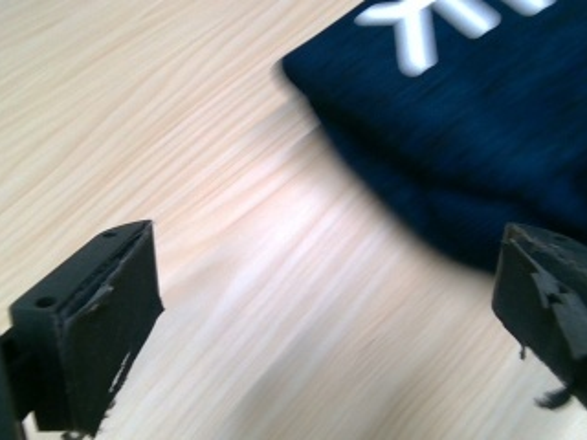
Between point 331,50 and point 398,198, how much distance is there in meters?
0.076

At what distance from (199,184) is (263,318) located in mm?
72

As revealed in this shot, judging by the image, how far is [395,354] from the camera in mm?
132

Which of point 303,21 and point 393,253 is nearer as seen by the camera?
point 393,253

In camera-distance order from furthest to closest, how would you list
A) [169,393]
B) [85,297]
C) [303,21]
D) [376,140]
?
[303,21]
[376,140]
[169,393]
[85,297]

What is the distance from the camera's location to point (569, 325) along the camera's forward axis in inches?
2.70

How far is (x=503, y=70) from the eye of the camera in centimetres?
17.5

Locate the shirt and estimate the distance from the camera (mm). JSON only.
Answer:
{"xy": [525, 118], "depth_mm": 160}

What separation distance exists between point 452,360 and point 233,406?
72 mm

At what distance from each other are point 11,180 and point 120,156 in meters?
0.056

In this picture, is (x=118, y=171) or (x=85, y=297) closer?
(x=85, y=297)

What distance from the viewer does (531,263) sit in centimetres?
7.9

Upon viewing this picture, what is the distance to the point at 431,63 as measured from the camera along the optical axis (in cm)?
17.5

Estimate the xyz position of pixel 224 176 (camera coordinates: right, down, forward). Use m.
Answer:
(-0.032, -0.020, 0.183)

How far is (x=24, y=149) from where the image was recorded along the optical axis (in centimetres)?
21.0

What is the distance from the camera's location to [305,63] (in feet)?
0.589

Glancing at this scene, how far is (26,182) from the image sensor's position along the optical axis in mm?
196

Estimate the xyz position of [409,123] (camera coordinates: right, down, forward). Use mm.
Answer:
(46, -38, 159)
